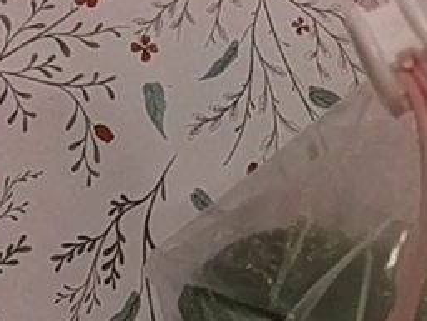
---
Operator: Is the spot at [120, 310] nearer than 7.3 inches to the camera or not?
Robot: no
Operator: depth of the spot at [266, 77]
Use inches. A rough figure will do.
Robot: approx. 13 inches
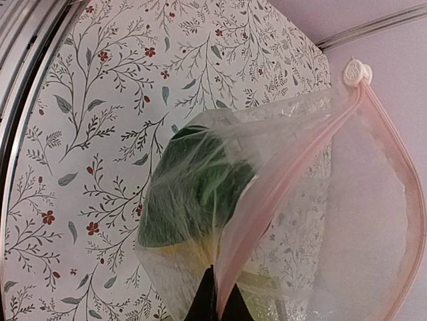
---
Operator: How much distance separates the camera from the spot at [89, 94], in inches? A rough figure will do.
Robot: approx. 11 inches
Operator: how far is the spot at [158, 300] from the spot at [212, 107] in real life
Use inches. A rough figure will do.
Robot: approx. 13 inches
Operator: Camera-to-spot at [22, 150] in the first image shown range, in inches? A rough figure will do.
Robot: approx. 11 inches
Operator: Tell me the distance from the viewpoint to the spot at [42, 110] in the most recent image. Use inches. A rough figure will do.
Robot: approx. 9 inches
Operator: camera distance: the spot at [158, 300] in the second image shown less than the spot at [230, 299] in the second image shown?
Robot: no
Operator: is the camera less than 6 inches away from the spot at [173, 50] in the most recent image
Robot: no
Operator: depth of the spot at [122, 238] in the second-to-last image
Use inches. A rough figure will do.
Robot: approx. 11 inches
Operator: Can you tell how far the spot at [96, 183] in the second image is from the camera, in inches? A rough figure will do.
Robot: approx. 11 inches
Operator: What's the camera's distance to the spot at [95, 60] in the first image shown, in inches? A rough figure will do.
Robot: approx. 12 inches
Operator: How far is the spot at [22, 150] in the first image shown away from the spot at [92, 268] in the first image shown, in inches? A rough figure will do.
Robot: approx. 3 inches
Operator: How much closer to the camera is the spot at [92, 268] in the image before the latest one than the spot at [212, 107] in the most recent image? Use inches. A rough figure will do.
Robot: 4 inches
